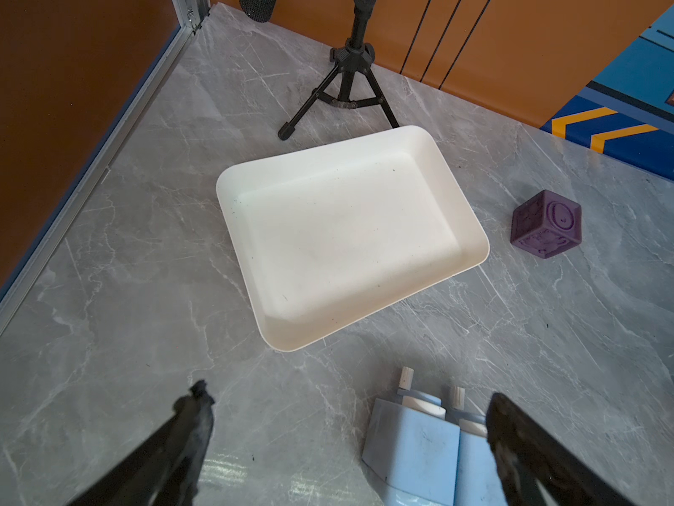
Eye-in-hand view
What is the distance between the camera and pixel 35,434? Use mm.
241 millimetres.
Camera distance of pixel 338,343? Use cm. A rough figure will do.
30 centimetres.
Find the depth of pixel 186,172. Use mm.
337 millimetres.
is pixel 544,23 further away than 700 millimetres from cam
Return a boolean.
False
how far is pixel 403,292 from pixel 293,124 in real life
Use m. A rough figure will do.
0.24 metres.
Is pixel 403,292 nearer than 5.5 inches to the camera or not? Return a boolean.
False
